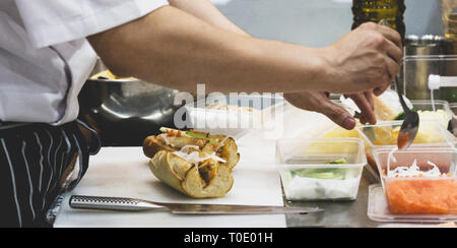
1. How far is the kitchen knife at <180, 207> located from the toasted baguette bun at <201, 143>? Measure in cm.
My estimate is 13.8 cm.
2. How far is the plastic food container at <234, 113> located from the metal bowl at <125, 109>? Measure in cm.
My estimate is 20.2 cm.
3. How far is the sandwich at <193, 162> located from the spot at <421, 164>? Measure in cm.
My estimate is 31.0 cm.
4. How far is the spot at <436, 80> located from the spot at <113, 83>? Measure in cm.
My estimate is 57.0 cm.
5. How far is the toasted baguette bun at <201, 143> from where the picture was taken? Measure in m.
1.253 m from the camera.
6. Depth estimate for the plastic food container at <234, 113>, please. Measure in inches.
That's 58.1 in.
